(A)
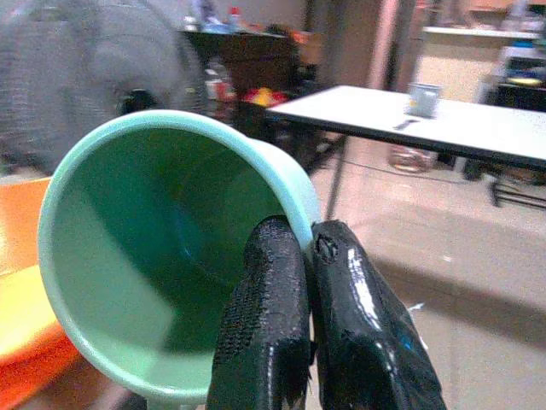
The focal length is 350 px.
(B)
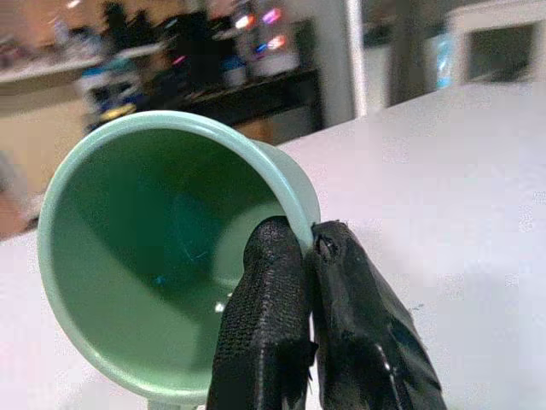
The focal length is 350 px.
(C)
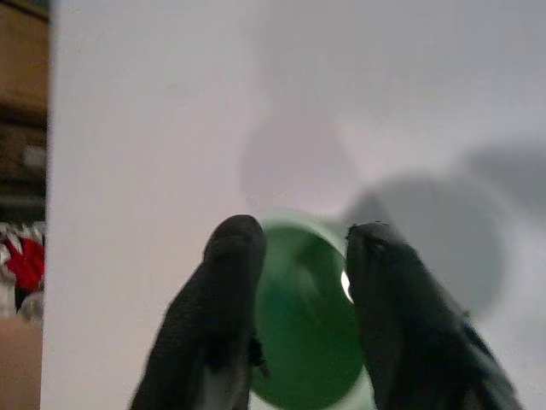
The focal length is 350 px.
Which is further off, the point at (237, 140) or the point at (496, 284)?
point at (237, 140)
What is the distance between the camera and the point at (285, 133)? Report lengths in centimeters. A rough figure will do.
25
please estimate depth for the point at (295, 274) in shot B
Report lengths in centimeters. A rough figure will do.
7
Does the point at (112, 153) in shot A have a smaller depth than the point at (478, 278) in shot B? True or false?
true
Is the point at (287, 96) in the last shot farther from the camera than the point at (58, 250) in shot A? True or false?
true
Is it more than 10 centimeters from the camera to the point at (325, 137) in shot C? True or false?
true
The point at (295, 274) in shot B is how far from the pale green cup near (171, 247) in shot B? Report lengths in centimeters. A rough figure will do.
10
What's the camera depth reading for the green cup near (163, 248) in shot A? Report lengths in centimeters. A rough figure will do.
15
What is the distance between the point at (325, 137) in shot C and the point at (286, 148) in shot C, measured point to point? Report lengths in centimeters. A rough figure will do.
3
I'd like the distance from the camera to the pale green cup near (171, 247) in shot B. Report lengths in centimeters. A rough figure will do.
15
